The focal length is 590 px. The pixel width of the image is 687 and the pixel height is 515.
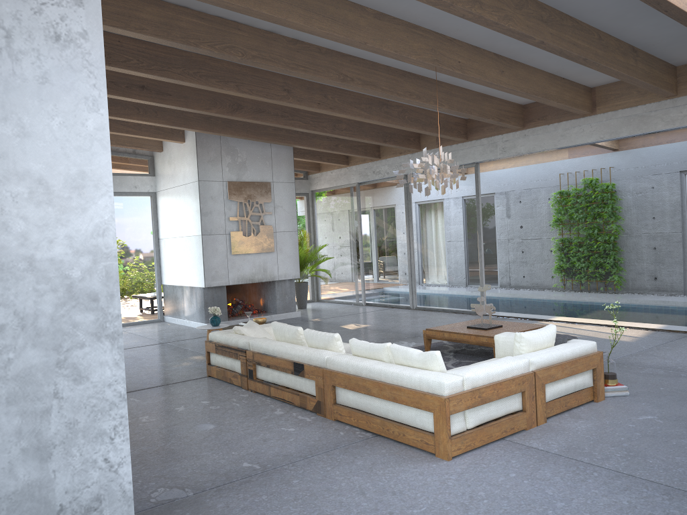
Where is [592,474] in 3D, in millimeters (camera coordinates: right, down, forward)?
(1500, 1310, 3590)

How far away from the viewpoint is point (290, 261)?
38.6ft

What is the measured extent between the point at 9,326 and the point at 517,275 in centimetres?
1442

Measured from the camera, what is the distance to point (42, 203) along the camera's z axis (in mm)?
1651

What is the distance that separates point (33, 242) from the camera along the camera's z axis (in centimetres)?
164

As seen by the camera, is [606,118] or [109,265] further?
[606,118]

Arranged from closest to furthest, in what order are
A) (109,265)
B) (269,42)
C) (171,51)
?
(109,265), (269,42), (171,51)

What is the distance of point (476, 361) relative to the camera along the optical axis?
22.6ft

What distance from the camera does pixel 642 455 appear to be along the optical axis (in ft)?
12.6

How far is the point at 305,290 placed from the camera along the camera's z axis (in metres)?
13.2

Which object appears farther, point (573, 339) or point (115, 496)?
point (573, 339)

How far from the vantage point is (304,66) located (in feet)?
23.0

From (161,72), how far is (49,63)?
5.93m

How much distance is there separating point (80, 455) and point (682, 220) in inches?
500

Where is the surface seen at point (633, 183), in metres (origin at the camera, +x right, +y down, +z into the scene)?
(6.13, -1.57, 12.56)

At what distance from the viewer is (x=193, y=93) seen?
8.67m

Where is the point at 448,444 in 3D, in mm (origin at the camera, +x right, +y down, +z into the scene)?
(691, 1230, 3918)

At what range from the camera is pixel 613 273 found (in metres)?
12.8

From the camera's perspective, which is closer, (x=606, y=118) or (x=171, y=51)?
(x=171, y=51)

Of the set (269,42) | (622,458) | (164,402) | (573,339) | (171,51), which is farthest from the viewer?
(171,51)

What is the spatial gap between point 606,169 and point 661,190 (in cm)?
127

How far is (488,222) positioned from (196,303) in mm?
8247

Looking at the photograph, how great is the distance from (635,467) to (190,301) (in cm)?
897
